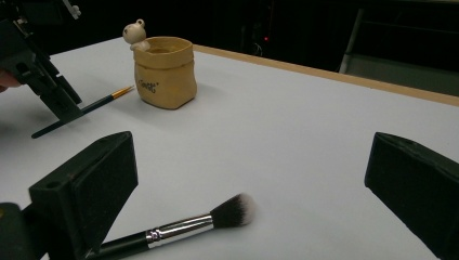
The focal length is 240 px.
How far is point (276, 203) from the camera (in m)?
0.19
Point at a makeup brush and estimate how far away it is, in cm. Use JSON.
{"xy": [232, 215], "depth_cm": 16.8}
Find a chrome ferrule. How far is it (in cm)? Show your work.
Pixel: (186, 228)
Edges: (147, 239), (211, 219)
Size in the image = √((211 − 147)² + (239 − 219)²) = 67 px
True size ≈ 4.4 cm
Depth = focal length × true size / size in the image = 240 × 4.4 / 67 = 15.8 cm
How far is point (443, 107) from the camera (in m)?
0.32
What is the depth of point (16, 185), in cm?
20.8
